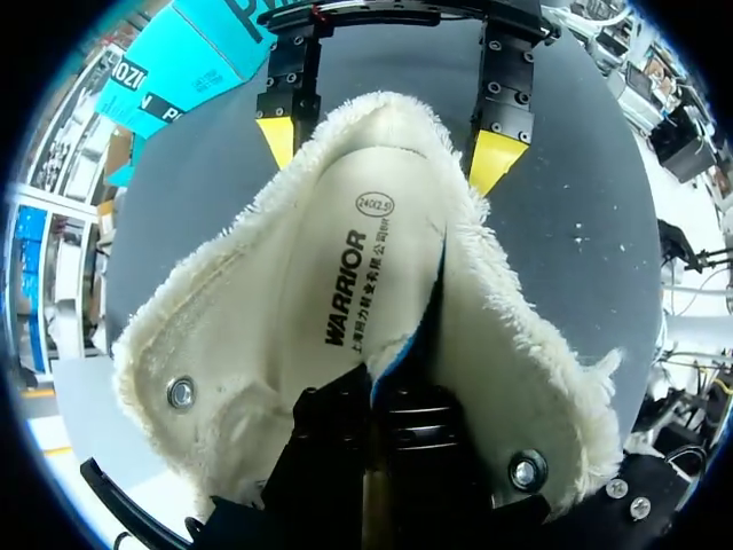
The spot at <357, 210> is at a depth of 0.097 metres.
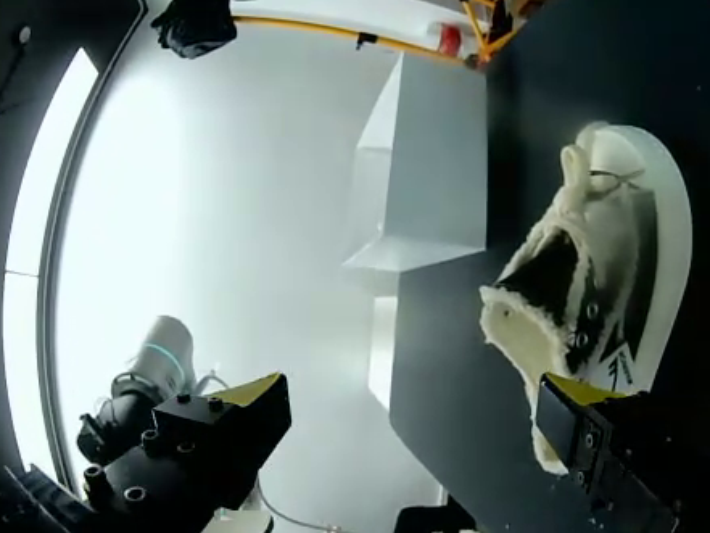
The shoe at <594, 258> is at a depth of 0.152 metres.
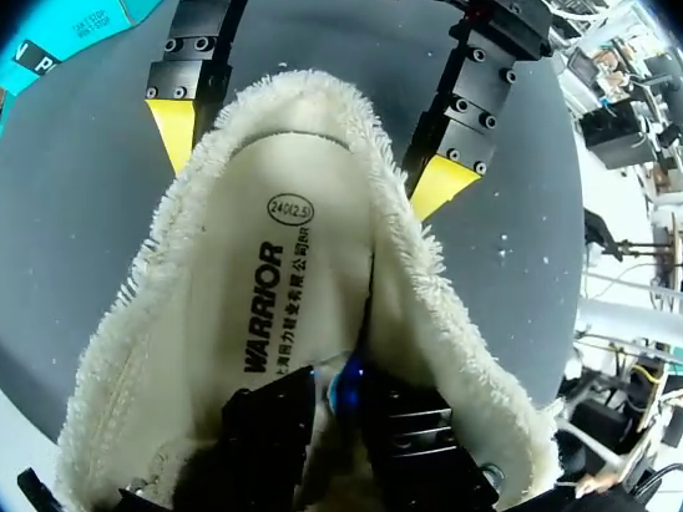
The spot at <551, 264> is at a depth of 0.147 metres.
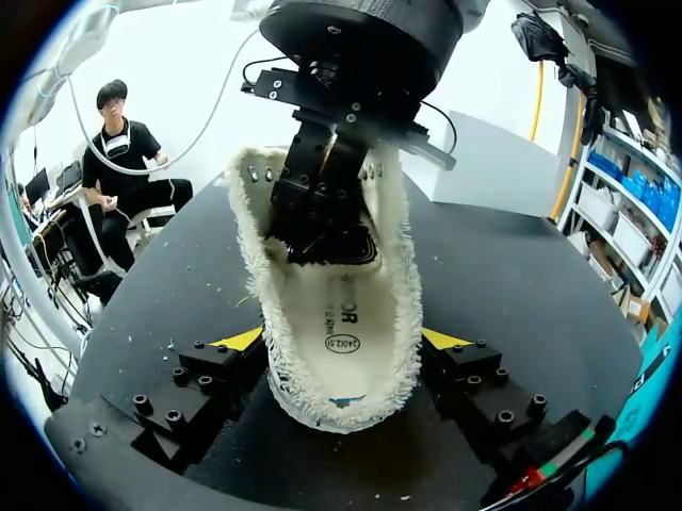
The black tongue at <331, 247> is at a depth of 0.141 metres.
